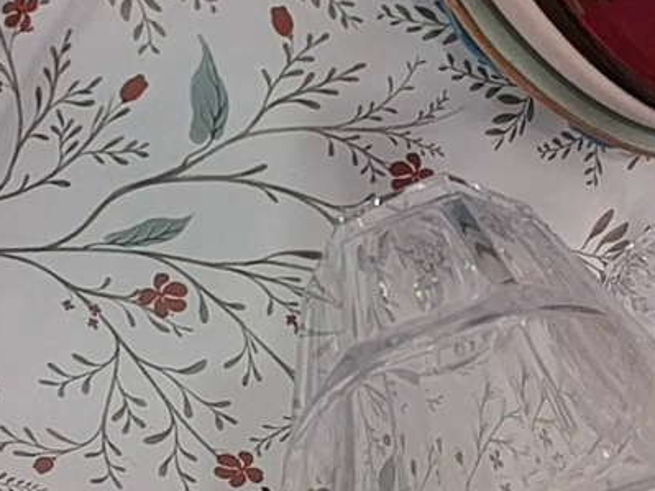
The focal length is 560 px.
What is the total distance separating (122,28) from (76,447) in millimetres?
155

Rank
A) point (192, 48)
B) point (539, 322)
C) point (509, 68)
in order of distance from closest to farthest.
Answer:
point (539, 322) < point (509, 68) < point (192, 48)

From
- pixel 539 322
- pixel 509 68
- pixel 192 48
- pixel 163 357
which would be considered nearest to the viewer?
pixel 539 322

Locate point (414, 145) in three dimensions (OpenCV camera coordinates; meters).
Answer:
(0.028, -0.032, 0.176)

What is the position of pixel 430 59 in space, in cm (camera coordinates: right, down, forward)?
(3.3, -5.8, 17.0)

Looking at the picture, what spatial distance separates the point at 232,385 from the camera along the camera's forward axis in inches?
7.55

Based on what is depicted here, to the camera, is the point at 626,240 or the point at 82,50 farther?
the point at 626,240

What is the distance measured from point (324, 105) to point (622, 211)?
0.390ft

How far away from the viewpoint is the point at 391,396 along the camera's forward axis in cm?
11.6

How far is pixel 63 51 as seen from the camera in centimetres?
15.5

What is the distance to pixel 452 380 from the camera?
0.383 ft

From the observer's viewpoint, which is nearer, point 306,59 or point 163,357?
point 306,59

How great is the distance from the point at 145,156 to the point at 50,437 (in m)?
0.12

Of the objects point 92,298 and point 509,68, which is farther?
point 92,298

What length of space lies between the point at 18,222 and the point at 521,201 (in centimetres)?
17.1

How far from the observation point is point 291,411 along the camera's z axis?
19.7cm

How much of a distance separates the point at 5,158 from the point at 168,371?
0.09 metres

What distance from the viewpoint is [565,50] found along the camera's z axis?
4.84 inches

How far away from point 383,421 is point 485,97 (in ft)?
0.36

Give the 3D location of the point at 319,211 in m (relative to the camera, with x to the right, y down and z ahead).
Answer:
(-0.003, -0.011, 0.179)

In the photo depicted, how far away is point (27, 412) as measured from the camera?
18.7cm

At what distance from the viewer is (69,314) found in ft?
0.58

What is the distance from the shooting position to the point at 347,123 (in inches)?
6.77
